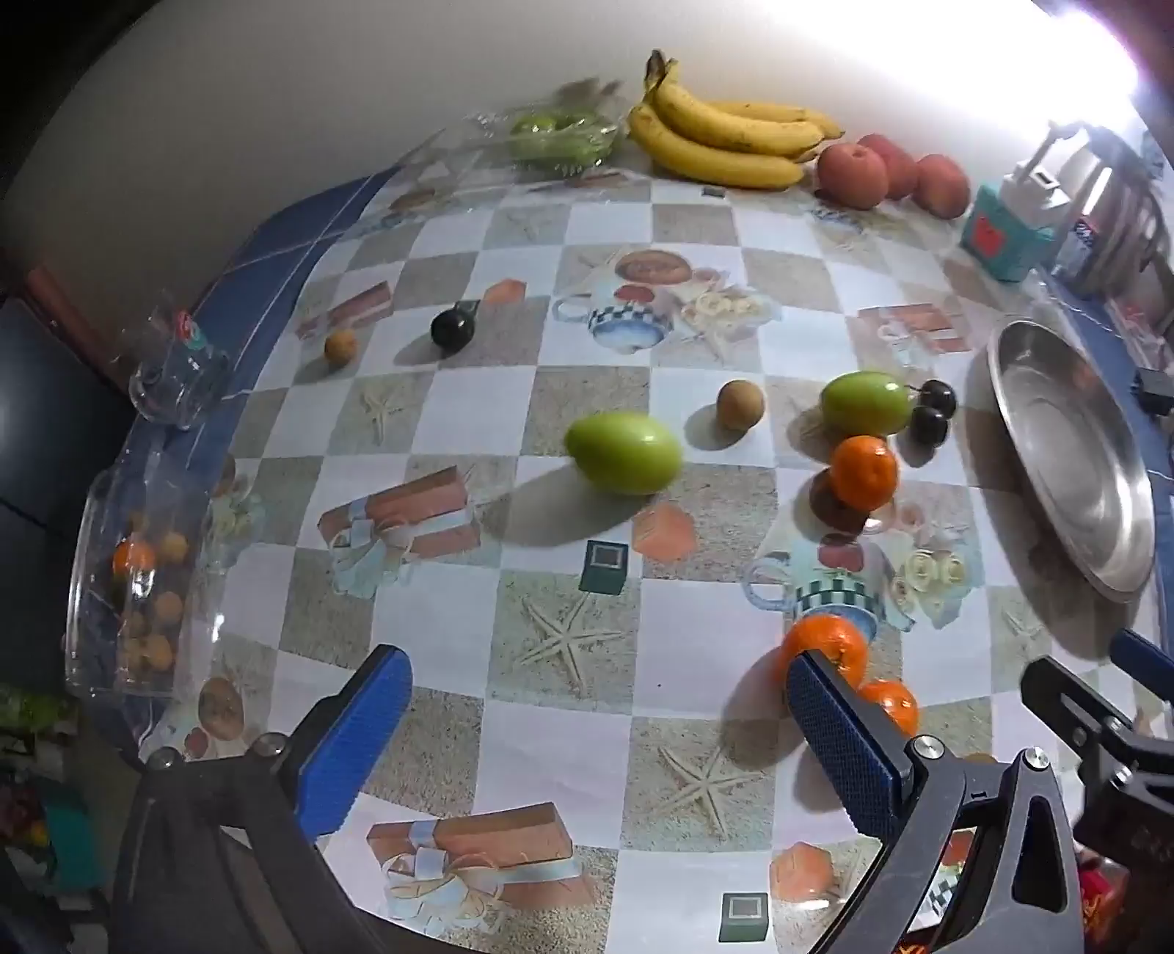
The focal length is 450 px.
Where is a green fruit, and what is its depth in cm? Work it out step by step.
Location: (625, 452)
Edges: (567, 448), (681, 457)
Size in pixels = √((681 − 567)² + (457 − 448)²) = 114 px
Actual size ≈ 4.9 cm
Depth = focal length × actual size ÷ size in pixels = 450 × 4.9 ÷ 114 = 19.3 cm
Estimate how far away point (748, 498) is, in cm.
20.0
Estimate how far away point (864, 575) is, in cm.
17.6
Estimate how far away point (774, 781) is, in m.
0.148
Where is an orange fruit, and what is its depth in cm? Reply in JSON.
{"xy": [862, 475], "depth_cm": 17.4}
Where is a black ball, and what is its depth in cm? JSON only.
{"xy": [454, 326], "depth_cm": 25.5}
